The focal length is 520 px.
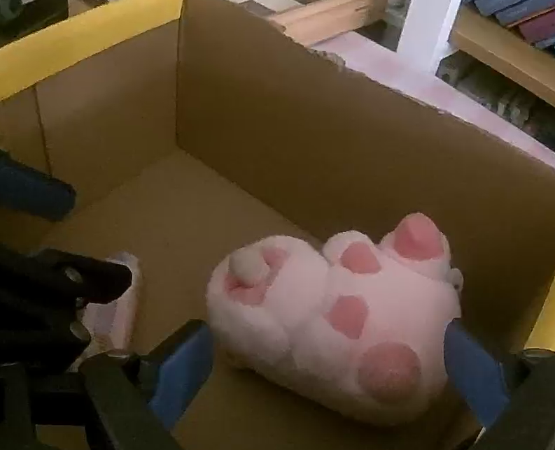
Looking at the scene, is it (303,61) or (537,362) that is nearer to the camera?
(537,362)

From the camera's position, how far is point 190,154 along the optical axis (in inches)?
12.99

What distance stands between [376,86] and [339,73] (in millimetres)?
19

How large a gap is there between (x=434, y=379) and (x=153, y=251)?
0.16 m

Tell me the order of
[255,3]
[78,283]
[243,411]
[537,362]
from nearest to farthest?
[537,362], [78,283], [243,411], [255,3]

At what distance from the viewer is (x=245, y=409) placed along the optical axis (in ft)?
0.74

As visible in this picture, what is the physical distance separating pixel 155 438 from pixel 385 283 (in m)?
0.14

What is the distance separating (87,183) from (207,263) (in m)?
0.08

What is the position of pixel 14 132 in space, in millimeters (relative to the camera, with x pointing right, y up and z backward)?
(-129, 43, -229)

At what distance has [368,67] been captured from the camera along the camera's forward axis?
1.469ft

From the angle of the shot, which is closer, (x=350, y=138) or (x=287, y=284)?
(x=287, y=284)

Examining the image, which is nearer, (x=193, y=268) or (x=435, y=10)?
(x=193, y=268)

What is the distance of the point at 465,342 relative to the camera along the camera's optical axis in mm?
114

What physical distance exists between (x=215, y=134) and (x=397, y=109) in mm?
123

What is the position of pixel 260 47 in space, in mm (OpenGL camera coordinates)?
(-9, 88, -250)

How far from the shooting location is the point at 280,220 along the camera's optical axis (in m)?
0.30

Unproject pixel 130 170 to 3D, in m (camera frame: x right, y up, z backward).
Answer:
(-0.090, 0.033, -0.310)

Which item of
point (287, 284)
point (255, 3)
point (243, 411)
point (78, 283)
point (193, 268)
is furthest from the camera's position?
point (255, 3)

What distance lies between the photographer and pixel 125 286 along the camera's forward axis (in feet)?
0.65

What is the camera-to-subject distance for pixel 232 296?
212mm

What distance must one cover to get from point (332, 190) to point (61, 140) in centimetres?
14.5

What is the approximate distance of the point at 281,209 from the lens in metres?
0.30

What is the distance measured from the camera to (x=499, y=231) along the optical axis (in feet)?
0.70
